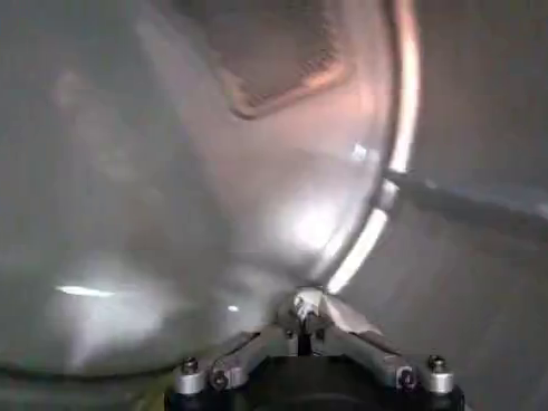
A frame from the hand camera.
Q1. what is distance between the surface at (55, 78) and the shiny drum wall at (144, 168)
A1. Straight line: 114 millimeters.

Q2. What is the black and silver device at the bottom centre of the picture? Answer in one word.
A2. Gripper

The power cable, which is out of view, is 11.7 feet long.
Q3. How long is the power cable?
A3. The power cable is 11.7 feet long.

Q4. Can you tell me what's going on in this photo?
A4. A robotic gripper is holding something whitish in its tips in front of a shiny, curved grey metal surface.

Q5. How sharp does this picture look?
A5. Rather blurry

